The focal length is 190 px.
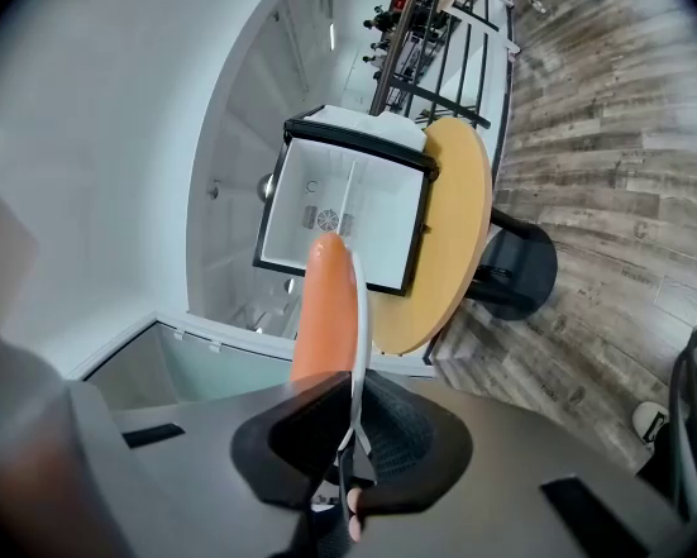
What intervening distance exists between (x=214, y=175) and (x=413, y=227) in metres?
2.92

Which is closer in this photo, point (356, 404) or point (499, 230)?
point (356, 404)

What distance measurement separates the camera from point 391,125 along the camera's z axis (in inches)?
18.85

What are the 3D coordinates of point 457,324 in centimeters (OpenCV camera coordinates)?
(77.7, 33.1, 123.5)

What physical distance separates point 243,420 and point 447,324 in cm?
154.4

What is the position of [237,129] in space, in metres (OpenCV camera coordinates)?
(-1.672, -2.187, 2.176)

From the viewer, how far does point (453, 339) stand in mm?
1234

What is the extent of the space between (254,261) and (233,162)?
295.3 cm

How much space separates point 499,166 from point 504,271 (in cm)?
77.3

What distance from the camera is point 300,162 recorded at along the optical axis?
57.3 centimetres

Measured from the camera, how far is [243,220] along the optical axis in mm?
3000

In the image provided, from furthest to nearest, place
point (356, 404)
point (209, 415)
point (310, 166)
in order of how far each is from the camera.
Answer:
point (310, 166), point (356, 404), point (209, 415)

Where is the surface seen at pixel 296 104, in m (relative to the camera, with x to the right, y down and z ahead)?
(-0.977, -3.142, 2.677)

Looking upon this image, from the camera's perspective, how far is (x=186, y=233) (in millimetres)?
1180

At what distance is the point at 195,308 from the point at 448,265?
73.64 inches

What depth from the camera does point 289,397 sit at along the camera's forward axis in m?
0.07

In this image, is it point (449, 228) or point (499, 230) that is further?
point (499, 230)

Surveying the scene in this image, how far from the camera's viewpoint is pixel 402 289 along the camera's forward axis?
1.799 feet

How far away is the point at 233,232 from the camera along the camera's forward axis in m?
2.87

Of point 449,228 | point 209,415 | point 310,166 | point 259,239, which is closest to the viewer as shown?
point 209,415

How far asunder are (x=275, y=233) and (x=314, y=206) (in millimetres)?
225

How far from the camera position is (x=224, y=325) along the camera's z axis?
1321 millimetres
